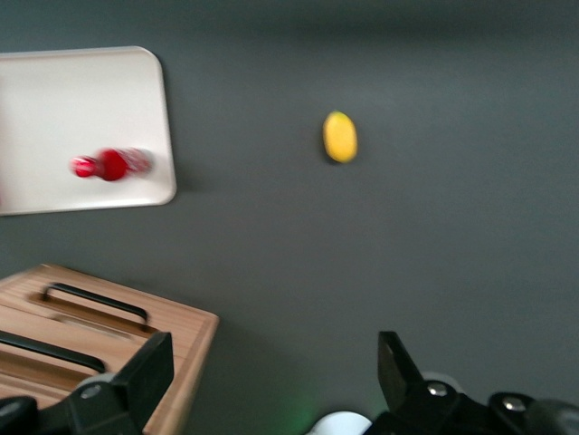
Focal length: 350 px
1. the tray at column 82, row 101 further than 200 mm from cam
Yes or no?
yes
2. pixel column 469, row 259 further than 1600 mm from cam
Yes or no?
no
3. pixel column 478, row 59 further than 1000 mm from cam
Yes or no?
no
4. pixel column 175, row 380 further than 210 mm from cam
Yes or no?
yes
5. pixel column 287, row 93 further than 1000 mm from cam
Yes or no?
no
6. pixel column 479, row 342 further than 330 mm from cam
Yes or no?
yes
